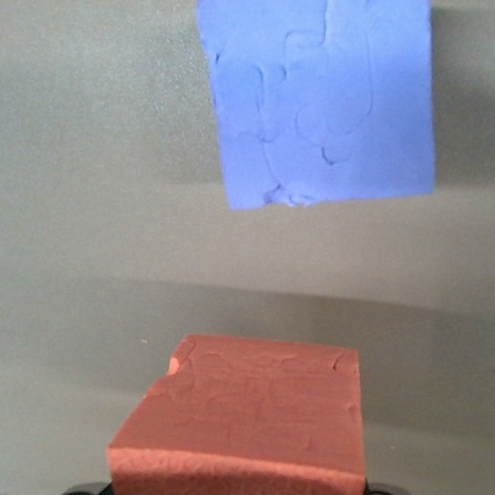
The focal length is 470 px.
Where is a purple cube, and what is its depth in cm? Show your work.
Location: (315, 99)
Opposite edges: (212, 104), (431, 99)
Size in pixels = √((431 - 212)² + (104 - 99)²) = 219 px
Real size ≈ 6.1 cm
Distance from the camera = focal length · real size / size in pixels = 470 · 6.1 / 219 = 13.1 cm
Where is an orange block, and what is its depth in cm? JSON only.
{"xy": [244, 456], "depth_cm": 10.9}
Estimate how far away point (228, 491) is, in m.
0.111
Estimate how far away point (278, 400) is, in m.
0.129
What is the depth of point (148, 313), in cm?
23.5
